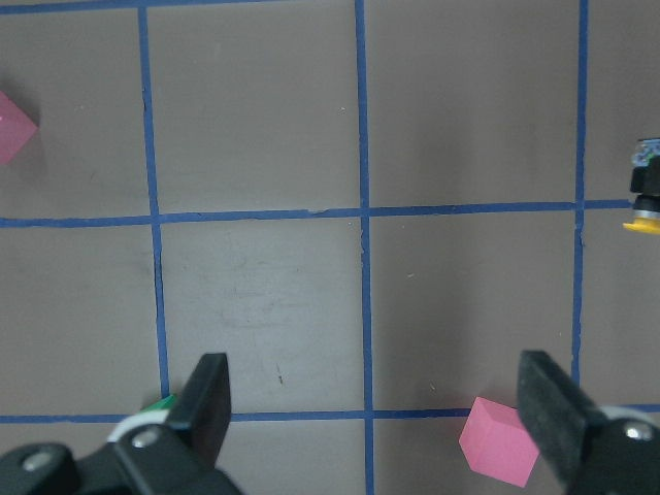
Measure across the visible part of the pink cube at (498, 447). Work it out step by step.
Real size ≈ 7.8 cm
Edge pixels: (489, 476), (511, 408)
Apparent size = √((511 − 489)² + (476 − 408)²) = 71 px
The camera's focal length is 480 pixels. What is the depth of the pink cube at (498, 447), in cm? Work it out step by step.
Distance = focal length × real size / apparent size = 480 × 7.8 / 71 = 52.7 cm
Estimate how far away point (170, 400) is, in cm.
56.2
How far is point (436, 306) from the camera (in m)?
0.549
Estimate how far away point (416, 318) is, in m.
0.551
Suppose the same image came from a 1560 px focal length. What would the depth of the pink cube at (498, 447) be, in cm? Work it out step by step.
Distance = focal length × real size / apparent size = 1560 × 7.8 / 71 = 171.4 cm
